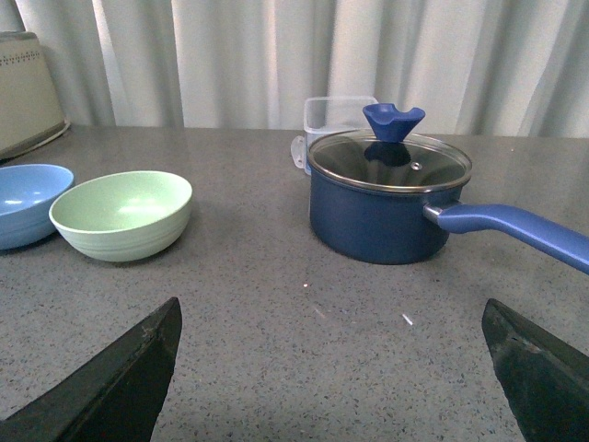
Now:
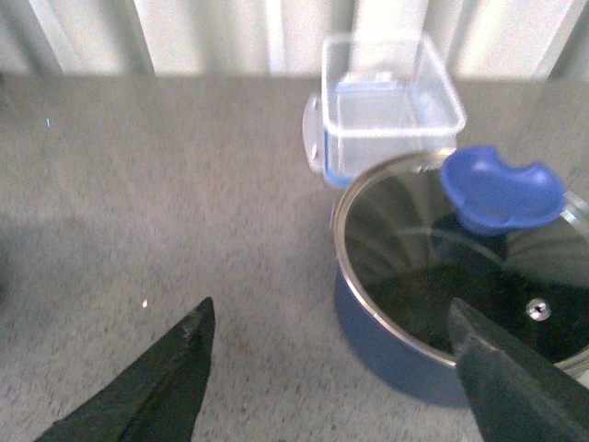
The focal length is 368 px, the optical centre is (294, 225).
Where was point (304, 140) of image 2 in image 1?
[292, 156]
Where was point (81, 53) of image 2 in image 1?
[133, 111]
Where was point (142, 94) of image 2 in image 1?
[174, 135]
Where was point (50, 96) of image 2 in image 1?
[106, 135]
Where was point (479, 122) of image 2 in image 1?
hidden
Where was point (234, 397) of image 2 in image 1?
[240, 260]
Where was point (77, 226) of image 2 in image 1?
hidden
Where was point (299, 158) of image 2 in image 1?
[288, 165]
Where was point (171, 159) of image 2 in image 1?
[197, 164]
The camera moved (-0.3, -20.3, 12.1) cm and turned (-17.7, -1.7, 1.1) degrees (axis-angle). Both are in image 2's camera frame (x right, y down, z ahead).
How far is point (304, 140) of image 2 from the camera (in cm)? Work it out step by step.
Match in image 1: (292, 156)
Lens distortion: small
With the camera's turn undone = (292, 156) rotated by (17.7, 1.7, -1.1) degrees = (301, 27)
Shift in y = 27 - 140 = -113 px
Pixels from centre = 27 - 225 = -198 px
Depth = (focal length · move down - pixels from centre · move ahead) / shift = (368 · (-20.3) - (-198) · 12.1) / (-113) = (-7470.4 - (-2395.8)) / (-113) = -5074.6 / (-113) = 44.9 cm
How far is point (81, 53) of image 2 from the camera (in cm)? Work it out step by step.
Match in image 1: (133, 111)
Lens distortion: small
With the camera's turn undone = (133, 111) rotated by (17.7, 1.7, -1.1) degrees = (118, -25)
Shift in y = -25 - 53 = -78 px
Pixels from centre = -25 - 225 = -250 px
Depth = (focal length · move down - pixels from centre · move ahead) / shift = (368 · (-20.3) - (-250) · 12.1) / (-78) = (-7470.4 - (-3025)) / (-78) = -4445.4 / (-78) = 57.0 cm
